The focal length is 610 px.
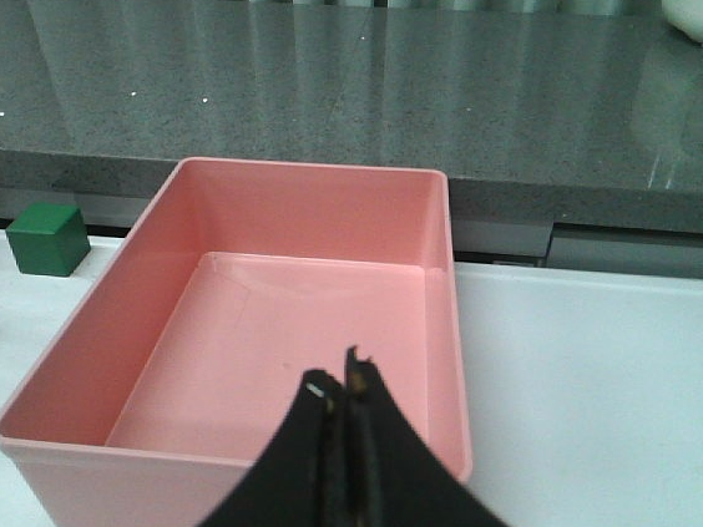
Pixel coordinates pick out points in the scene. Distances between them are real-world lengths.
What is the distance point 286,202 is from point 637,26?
716mm

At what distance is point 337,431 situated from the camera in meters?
0.09

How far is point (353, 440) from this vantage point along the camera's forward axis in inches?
3.65

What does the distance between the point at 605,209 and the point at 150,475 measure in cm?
43.9

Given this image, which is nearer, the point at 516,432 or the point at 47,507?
the point at 47,507

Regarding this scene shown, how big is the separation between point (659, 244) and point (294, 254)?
13.47 inches

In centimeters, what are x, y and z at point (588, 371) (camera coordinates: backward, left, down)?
(-49.4, -18.6, 8.5)

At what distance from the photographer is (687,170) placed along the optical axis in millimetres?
574

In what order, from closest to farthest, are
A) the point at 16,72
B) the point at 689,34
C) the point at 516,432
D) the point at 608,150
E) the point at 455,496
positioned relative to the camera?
the point at 455,496, the point at 516,432, the point at 608,150, the point at 16,72, the point at 689,34

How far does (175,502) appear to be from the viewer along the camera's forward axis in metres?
0.33

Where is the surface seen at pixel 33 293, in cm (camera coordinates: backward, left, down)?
(-55.1, 28.8, 2.7)

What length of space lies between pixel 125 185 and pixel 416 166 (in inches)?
11.05

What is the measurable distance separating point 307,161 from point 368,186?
76 millimetres

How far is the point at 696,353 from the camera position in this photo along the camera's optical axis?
513 millimetres

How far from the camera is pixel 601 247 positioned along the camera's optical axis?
1.945 ft

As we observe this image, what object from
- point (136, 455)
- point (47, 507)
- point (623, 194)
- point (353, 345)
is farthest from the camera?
point (623, 194)

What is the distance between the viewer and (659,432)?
0.45 m

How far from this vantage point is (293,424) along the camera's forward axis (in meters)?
0.09

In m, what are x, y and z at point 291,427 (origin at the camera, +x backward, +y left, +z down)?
(-0.090, 0.009, 0.024)

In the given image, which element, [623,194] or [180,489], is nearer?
[180,489]

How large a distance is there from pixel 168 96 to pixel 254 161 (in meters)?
0.21

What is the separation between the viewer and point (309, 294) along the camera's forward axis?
553 millimetres

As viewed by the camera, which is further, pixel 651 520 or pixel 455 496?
pixel 651 520
